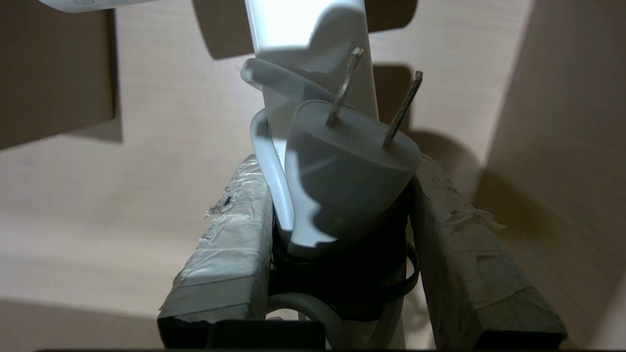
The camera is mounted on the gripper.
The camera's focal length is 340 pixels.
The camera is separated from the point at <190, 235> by 26 centimetres.
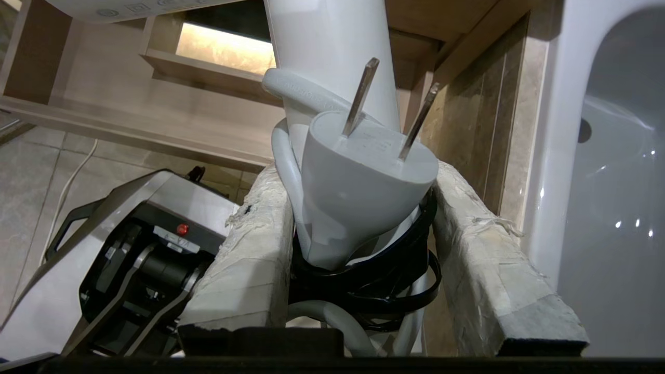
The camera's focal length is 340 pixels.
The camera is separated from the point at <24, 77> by 78 centimetres.
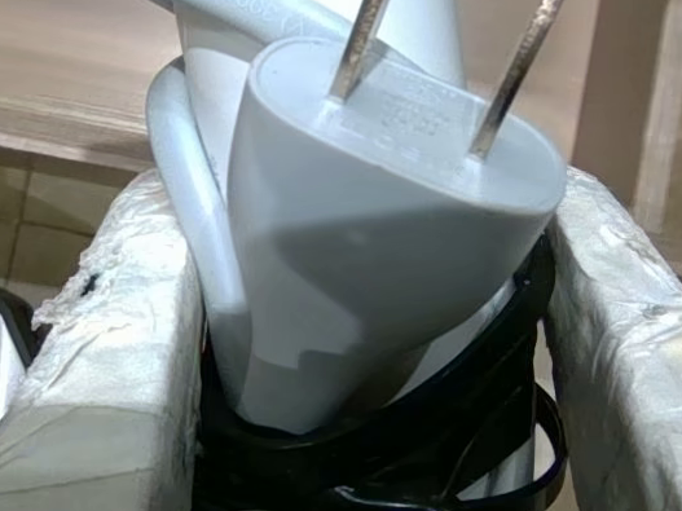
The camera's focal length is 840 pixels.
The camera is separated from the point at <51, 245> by 82 centimetres.
